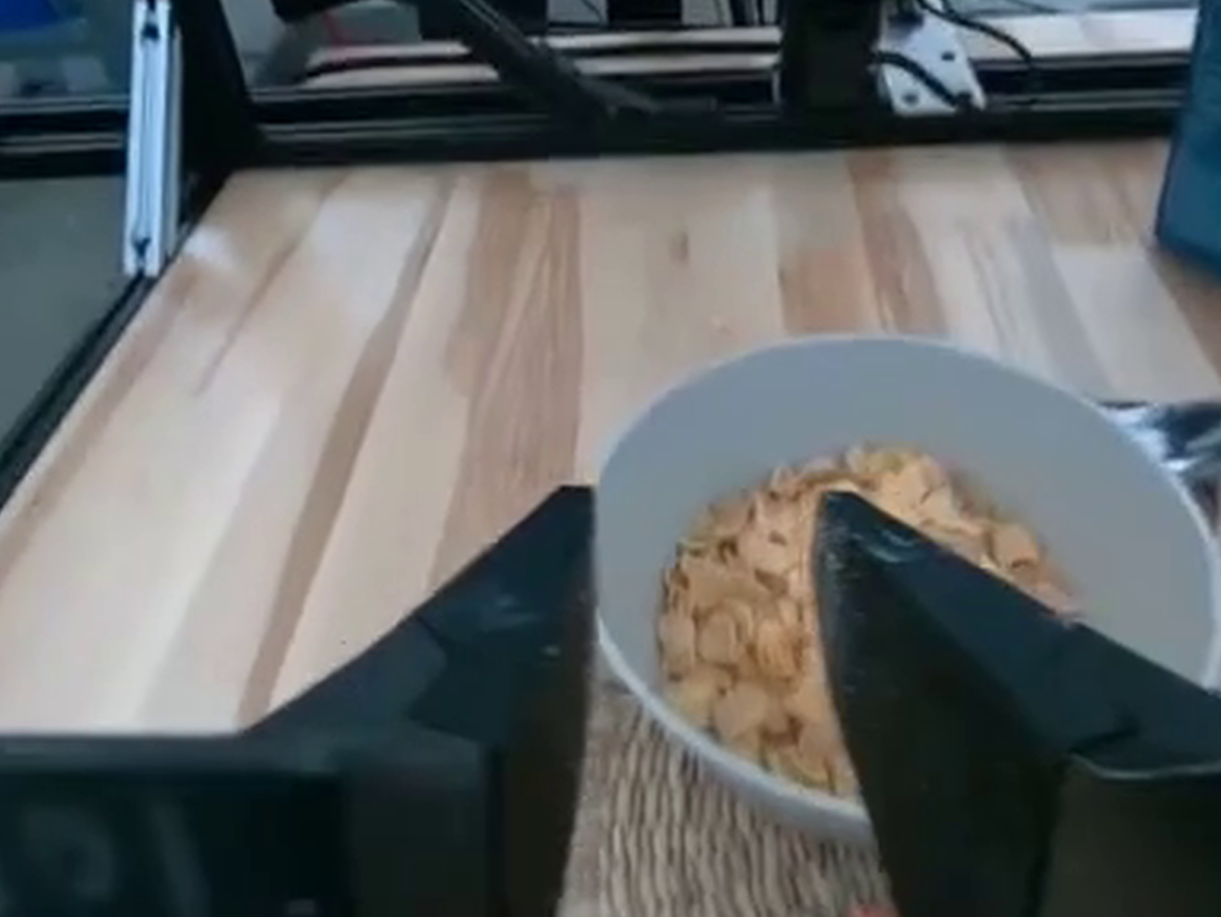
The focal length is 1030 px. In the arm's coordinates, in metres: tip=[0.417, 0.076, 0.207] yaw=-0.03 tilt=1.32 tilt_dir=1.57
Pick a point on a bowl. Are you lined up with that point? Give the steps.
Bowl: at (1000, 436)
Going straight down, the gripper lands: below the picture
Offset right in the picture ≈ 0.103 m
Offset up in the picture ≈ 0.188 m
Picture right, in the arm's axes = (cos(yaw), sin(yaw)) = (cos(-0.03), sin(-0.03)) = (1.000, -0.030)
Picture up, in the arm's axes = (-sin(yaw), cos(yaw)) = (0.030, 1.000)
Move = offset right × picture right + offset up × picture up = 0.103 × (1.000, -0.030) + 0.188 × (0.030, 1.000) = (0.109, 0.185) m
Goal = tip + move = (0.417, 0.076) + (0.109, 0.185) = (0.526, 0.261) m
Distance to move = √(0.109² + 0.185²) = 0.215 m
Lined up (within 0.02 m)? 0.215 ≥ 0.02, so no
